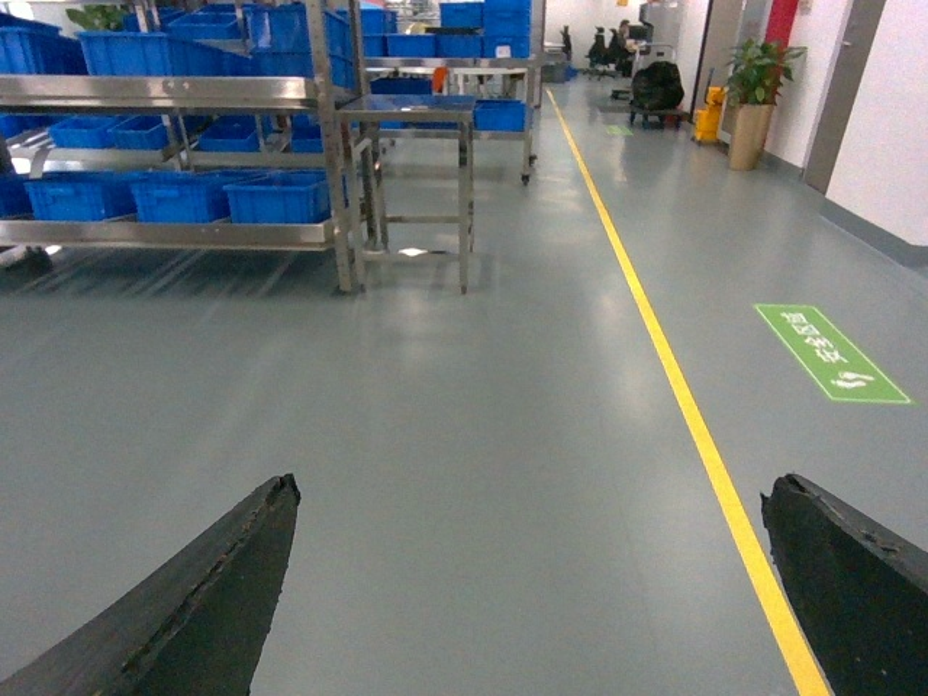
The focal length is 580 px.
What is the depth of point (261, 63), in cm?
249.1
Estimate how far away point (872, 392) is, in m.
1.954
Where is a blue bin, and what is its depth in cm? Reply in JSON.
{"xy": [282, 196], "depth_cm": 230.0}
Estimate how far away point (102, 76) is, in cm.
210.8
